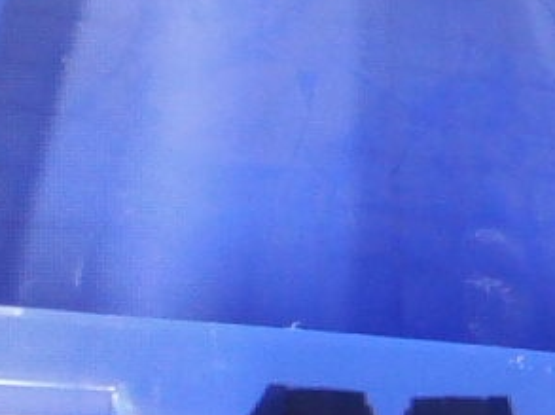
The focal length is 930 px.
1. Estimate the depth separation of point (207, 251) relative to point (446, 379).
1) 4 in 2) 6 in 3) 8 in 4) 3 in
3
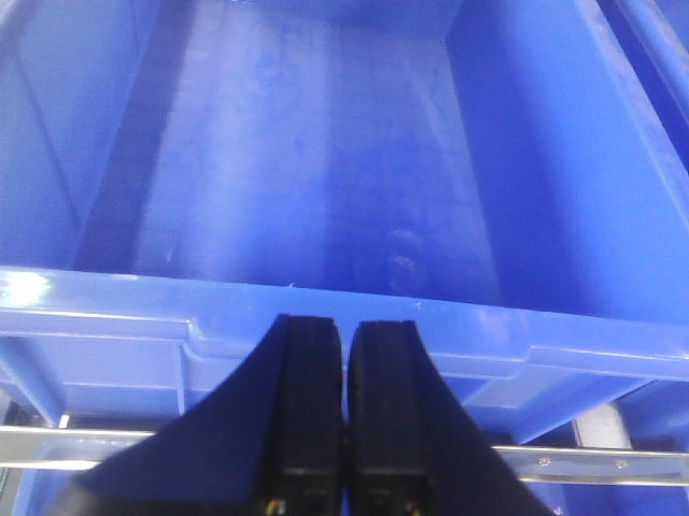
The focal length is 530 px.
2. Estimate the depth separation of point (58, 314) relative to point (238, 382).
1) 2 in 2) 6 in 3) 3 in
3
